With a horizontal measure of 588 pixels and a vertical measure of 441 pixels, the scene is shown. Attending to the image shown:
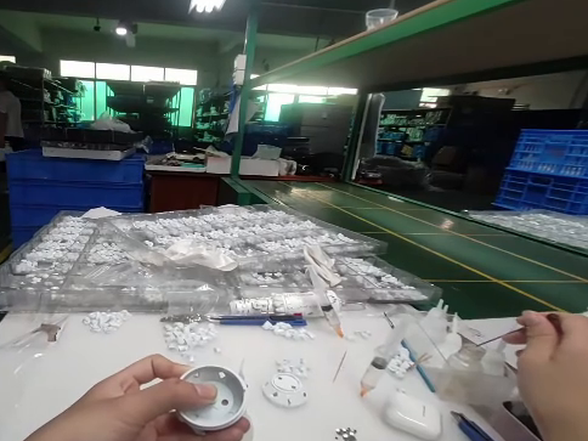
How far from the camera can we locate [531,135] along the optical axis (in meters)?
2.020

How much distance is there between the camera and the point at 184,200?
6.376ft

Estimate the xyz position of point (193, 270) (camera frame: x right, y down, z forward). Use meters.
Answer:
(-0.153, 0.100, 0.560)

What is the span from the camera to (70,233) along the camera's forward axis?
697mm

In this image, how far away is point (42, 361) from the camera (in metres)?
0.339

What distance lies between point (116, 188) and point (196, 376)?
71.46 inches

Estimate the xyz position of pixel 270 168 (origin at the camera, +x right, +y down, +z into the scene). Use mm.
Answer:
(-140, -372, 2079)

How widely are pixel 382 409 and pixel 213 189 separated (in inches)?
70.83

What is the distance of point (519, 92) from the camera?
943.8 centimetres

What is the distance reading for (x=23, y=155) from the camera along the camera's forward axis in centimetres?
150.7

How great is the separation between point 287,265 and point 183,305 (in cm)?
23.7

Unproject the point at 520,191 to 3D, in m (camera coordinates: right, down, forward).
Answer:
(0.964, -0.172, 2.009)

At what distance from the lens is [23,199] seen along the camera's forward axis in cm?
172.9

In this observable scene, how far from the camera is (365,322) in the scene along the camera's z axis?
0.570m

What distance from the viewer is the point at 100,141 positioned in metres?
1.558

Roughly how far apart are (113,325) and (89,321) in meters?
0.032

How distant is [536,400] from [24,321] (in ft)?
1.695
